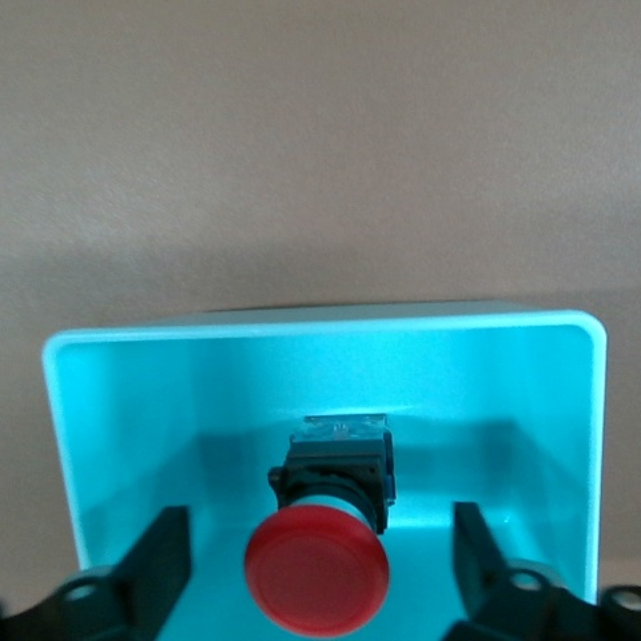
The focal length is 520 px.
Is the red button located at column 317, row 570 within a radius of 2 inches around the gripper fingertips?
Yes

